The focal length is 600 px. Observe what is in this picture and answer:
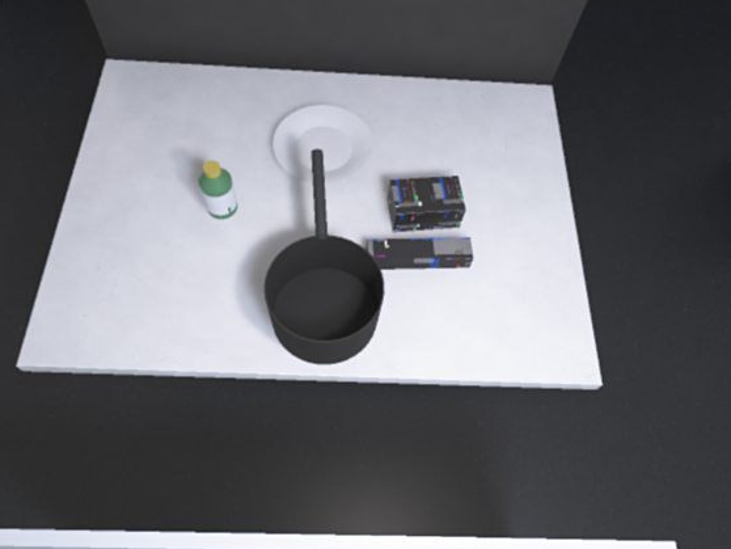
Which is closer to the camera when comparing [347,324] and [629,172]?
[347,324]

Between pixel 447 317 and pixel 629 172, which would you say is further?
pixel 629 172

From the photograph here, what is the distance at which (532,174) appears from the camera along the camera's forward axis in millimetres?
1282

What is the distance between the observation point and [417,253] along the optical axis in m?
1.13

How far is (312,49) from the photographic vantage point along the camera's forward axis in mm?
1371

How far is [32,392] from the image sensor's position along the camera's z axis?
1.68 m

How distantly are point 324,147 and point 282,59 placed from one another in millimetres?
277

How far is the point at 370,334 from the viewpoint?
1036 millimetres

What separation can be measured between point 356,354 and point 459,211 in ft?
1.10

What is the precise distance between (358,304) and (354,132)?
15.78 inches

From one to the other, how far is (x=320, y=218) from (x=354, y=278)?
145mm

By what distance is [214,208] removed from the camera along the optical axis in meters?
1.15

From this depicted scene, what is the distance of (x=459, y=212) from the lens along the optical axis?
1.16 meters

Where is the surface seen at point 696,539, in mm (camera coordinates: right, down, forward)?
(885, 708, 1599)

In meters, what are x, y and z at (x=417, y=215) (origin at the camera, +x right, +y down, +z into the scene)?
(0.098, -0.112, 1.148)

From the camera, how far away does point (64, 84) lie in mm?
2208
